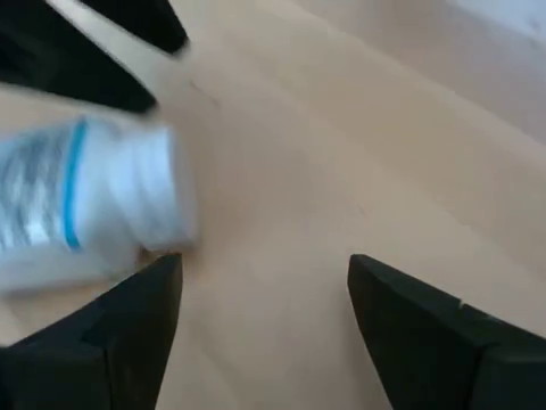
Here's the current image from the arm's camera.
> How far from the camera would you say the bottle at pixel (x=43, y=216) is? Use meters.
0.098 m.
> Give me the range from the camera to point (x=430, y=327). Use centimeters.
7.3 cm.
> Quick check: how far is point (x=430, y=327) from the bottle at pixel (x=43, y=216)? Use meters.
0.099 m.
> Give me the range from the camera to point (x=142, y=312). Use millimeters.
69 mm.
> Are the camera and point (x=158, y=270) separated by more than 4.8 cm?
Yep.
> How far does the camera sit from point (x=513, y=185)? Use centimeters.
14.1 cm.
